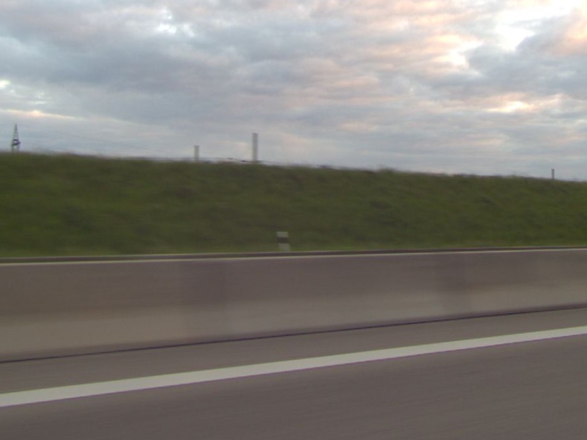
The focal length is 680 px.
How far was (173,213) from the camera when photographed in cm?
3083

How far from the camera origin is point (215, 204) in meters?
32.6

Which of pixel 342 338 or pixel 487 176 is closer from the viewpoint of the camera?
pixel 342 338

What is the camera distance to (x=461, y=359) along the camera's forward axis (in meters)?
6.76

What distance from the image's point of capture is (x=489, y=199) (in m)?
43.7

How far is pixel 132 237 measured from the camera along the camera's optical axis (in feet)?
93.5

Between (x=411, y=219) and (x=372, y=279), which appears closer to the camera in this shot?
(x=372, y=279)

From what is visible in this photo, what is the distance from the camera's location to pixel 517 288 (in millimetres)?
9621

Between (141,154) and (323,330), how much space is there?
98.8ft

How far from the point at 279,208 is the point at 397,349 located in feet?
89.6

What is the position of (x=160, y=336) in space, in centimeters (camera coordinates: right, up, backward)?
(-131, -110, -673)

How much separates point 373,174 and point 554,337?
3381cm

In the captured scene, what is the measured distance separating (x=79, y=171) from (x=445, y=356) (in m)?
27.4

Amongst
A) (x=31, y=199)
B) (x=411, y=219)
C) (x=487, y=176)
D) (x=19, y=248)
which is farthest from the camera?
(x=487, y=176)

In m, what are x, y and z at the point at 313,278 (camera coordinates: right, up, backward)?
(0.22, -0.64, -7.85)

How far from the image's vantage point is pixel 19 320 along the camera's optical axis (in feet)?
20.3

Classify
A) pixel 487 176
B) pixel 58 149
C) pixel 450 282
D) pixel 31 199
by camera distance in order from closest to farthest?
pixel 450 282, pixel 31 199, pixel 58 149, pixel 487 176

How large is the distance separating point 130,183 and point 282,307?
25.9m

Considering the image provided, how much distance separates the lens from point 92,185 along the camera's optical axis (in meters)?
30.9

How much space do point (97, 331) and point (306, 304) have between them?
2.38 metres

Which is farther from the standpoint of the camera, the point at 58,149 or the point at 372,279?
the point at 58,149

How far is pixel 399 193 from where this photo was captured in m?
40.3

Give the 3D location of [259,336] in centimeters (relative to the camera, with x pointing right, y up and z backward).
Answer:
(-36, -118, -727)
